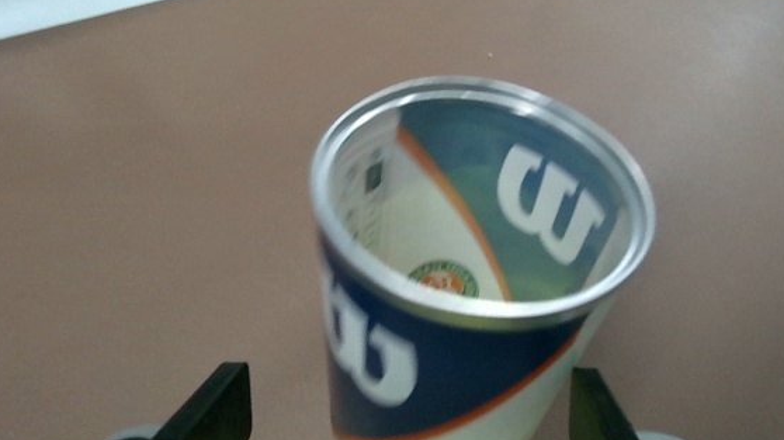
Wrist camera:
> how much do we translate the arm in the plane perpendicular to the gripper's axis to target the can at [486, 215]
[centimeters]
right 2.3 / up 5.4
